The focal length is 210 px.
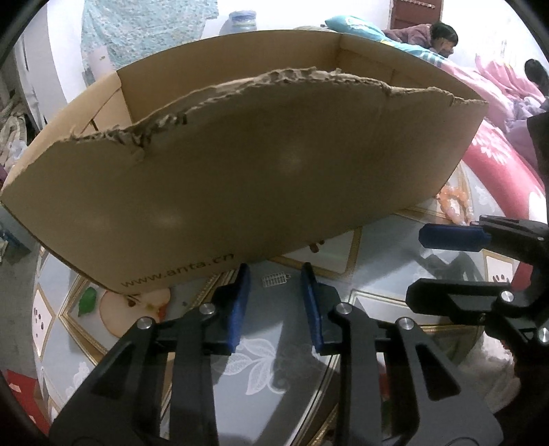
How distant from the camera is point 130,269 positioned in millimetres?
92

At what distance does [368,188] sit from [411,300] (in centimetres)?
6.3

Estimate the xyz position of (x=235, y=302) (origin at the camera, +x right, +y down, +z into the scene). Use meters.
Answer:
(-0.018, 0.037, 0.087)

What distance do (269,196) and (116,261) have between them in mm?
83

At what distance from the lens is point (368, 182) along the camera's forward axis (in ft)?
0.33

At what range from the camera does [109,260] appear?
8.0 cm

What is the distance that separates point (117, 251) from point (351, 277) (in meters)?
0.14

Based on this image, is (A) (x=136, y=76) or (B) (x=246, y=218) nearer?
(B) (x=246, y=218)

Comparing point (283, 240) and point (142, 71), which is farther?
point (142, 71)

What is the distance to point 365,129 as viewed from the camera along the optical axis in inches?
2.75

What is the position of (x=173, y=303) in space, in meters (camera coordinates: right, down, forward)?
(-0.067, 0.055, 0.119)

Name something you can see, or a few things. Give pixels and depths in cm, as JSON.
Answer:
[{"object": "worktop", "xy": [275, 364], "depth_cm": 9.8}, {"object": "cardboard box", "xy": [247, 178], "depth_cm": 7.2}]

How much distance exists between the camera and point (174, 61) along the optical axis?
173 millimetres

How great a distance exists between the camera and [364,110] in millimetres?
62

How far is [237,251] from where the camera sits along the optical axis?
0.374ft

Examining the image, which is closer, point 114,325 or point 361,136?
point 361,136

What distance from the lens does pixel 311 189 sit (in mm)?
91

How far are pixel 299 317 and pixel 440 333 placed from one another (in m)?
0.11
